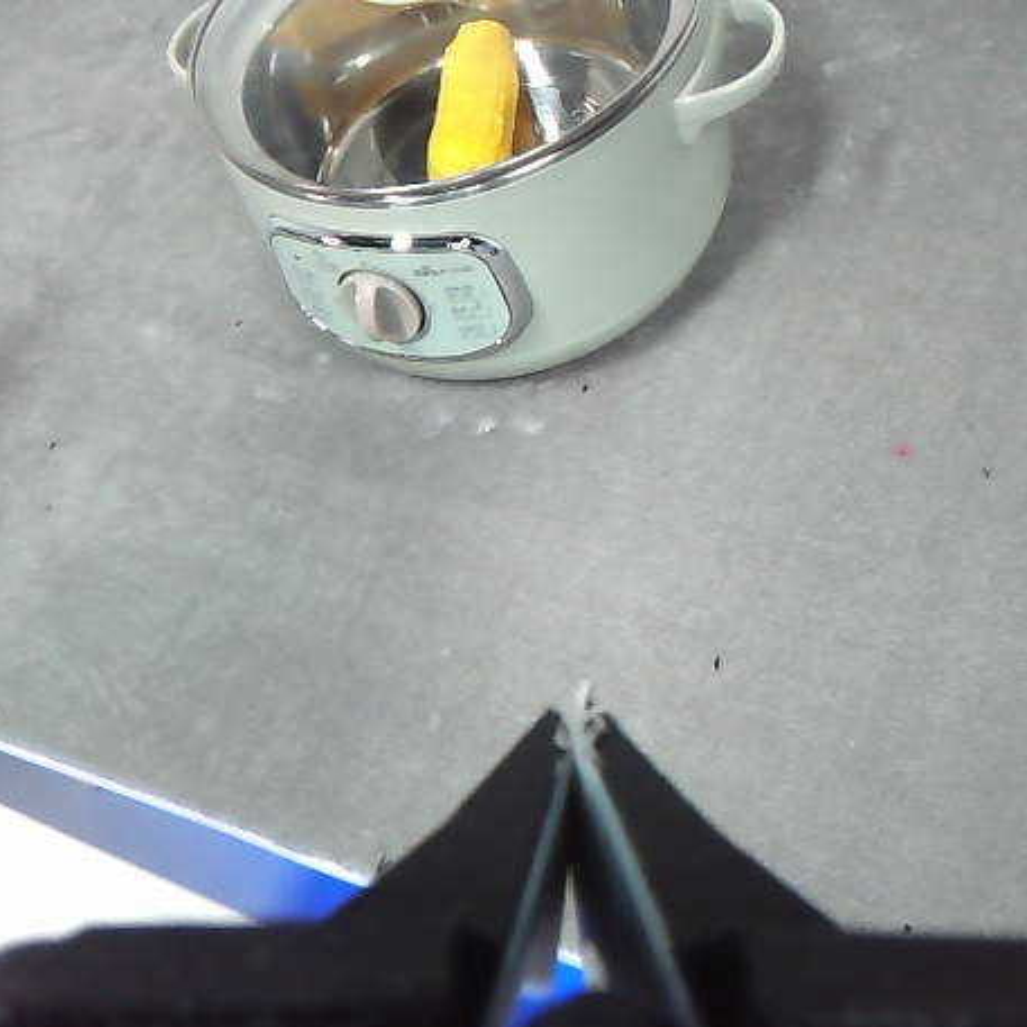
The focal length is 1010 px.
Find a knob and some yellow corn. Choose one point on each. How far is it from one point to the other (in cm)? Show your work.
Knob: pixel (378, 302), depth ≈ 44.8 cm
Yellow corn: pixel (473, 129), depth ≈ 51.2 cm
Gap in the image plane ≈ 10.8 cm
Depth gap = 51.2 - 44.8 = 6.4 cm
Straight-line distance = √(gap in the image plane² + depth gap²) = √(10.8² + 6.4²) = 12.6 cm
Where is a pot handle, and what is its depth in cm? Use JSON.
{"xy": [704, 106], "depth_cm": 42.8}
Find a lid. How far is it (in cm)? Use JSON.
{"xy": [313, 91], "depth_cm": 53.4}
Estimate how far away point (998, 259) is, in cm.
50.5
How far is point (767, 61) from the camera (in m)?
0.425
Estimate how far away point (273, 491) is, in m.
0.522
